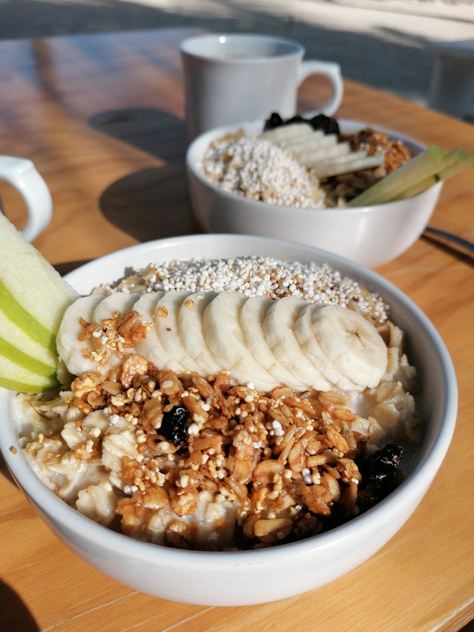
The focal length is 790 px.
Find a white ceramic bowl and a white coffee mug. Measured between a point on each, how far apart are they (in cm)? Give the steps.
White ceramic bowl: at (307, 224), depth ≈ 38.6 cm
White coffee mug: at (247, 79), depth ≈ 49.9 cm
Difference across the image ≈ 10.9 cm
Depth difference = 49.9 - 38.6 = 11.3 cm
Distance = √(difference across the image² + depth difference²) = √(10.9² + 11.3²) = 15.7 cm
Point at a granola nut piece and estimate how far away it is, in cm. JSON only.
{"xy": [272, 529], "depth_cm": 27.4}
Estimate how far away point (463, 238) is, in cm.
46.5
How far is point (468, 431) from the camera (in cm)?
33.9
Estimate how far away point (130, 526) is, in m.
0.274
